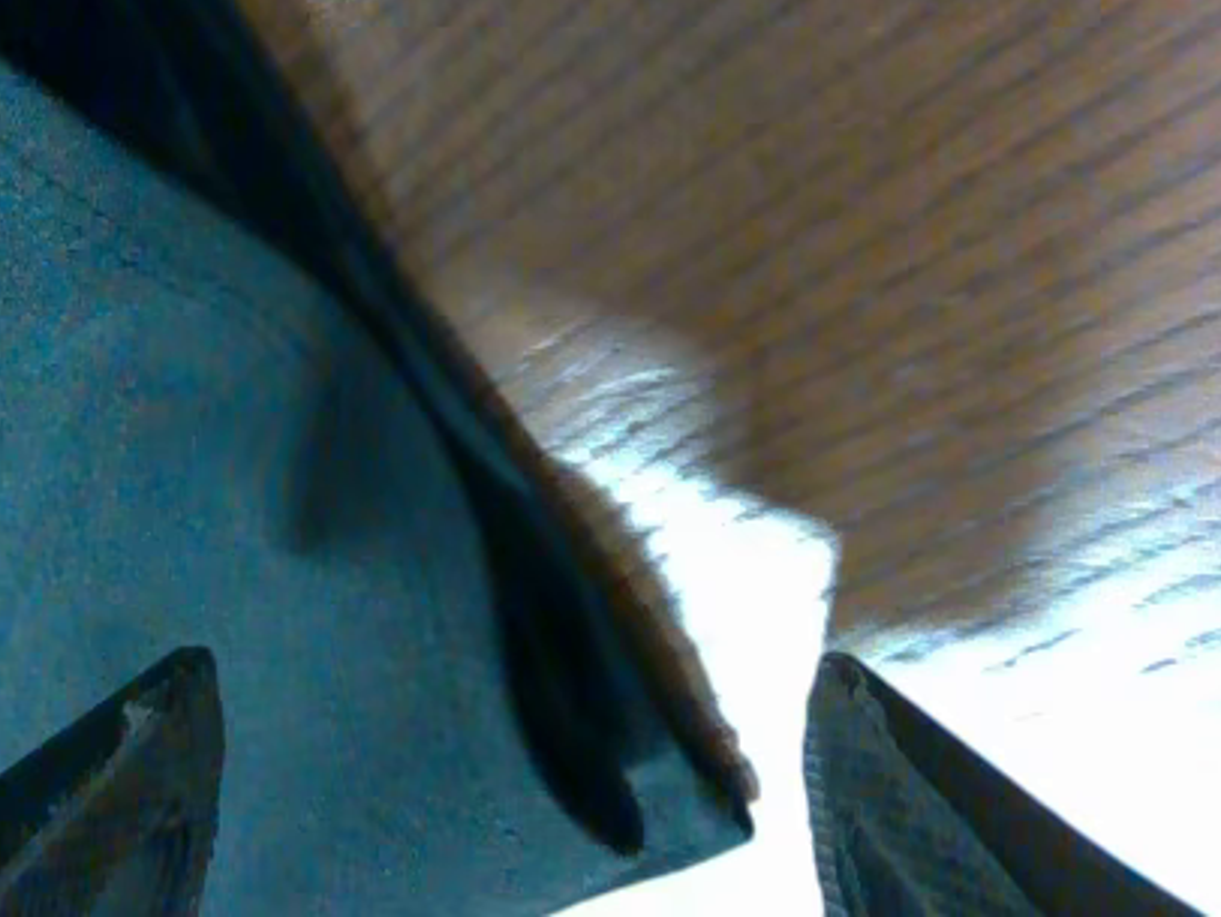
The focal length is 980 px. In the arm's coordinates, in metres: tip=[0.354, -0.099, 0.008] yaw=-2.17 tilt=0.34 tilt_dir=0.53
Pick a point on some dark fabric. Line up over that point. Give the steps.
Dark fabric: at (46, 425)
Going straight down, the gripper lands at: (560, 639)
Error right in the image ≈ -0.066 m
Error up in the image ≈ 0.020 m
Image right, in the arm's axes = (cos(yaw), sin(yaw)) = (cos(-2.17), sin(-2.17)) = (-0.564, -0.826)
Image up, in the arm's axes = (-sin(yaw), cos(yaw)) = (0.826, -0.564)
Move = error right × image right + error up × image up = -0.066 × (-0.564, -0.826) + 0.020 × (0.826, -0.564) = (0.054, 0.043) m
Goal = tip + move = (0.354, -0.099) + (0.054, 0.043) = (0.408, -0.056) m
Length of the move = √(0.054² + 0.043²) = 0.069 m
Lined up before moving (within 0.02 m)? 0.069 ≥ 0.02, so no
